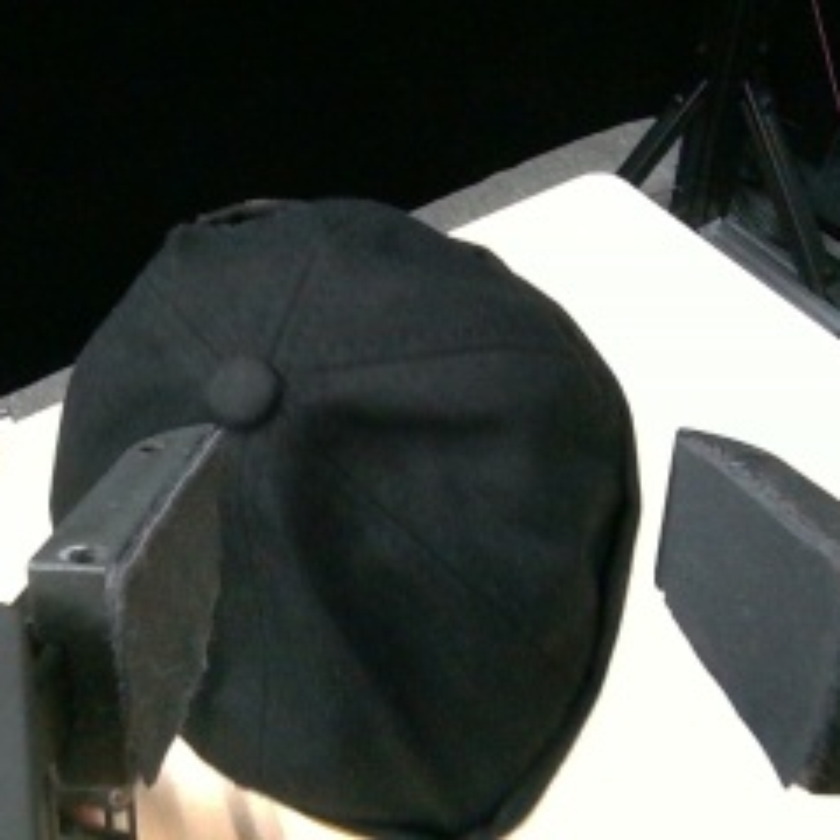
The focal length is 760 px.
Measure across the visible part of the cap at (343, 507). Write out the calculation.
Actual span ~ 16.4 cm
Endpoints: (66, 386), (615, 626)
Apparent span = sqrt((615 - 66)**2 + (626 - 386)**2) = 599 px
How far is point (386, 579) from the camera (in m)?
0.175
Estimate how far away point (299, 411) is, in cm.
16.7
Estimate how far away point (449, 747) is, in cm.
18.6
